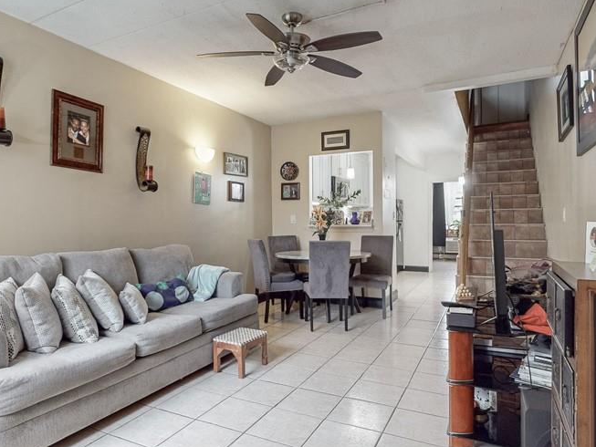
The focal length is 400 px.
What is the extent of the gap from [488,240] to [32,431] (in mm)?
4594

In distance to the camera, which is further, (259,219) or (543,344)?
(259,219)

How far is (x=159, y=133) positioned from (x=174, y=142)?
0.24 m

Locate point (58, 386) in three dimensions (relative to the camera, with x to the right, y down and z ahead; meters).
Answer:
(-1.20, 0.81, 1.95)

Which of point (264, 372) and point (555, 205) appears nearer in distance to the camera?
point (264, 372)

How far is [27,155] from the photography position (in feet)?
9.59

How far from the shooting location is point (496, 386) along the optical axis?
2.13 m

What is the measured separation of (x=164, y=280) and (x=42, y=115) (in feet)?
5.35

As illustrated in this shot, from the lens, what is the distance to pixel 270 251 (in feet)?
16.8

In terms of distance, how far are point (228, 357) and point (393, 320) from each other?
2156 millimetres

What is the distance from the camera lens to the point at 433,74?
13.5 feet

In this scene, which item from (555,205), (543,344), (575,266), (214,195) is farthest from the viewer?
(214,195)

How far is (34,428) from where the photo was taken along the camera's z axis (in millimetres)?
1880

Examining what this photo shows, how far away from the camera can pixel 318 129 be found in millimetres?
5819

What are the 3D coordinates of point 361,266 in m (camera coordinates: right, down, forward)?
(0.81, 0.56, 5.23)

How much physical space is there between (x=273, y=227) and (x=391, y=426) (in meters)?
4.08

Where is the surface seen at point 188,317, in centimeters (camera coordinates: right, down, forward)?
(-81, 70, 293)

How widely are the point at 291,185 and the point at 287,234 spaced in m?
0.74

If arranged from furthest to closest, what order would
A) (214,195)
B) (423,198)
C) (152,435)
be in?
(423,198), (214,195), (152,435)

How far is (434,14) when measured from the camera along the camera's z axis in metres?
2.89

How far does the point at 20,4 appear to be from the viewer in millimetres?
2628

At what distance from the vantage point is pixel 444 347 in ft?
12.3

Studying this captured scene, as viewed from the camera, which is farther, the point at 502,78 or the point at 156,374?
the point at 502,78
